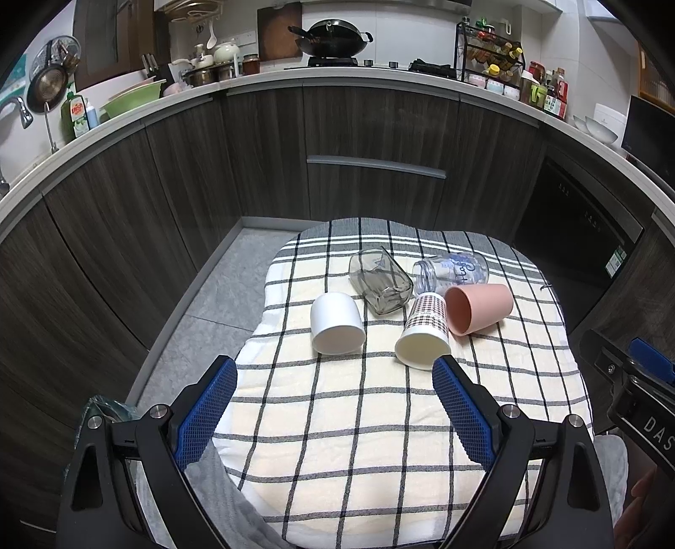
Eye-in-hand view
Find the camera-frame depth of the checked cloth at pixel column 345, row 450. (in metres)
0.259 m

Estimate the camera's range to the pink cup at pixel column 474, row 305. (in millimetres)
321 mm

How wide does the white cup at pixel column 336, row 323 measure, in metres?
0.063 m

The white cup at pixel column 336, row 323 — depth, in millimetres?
304 mm

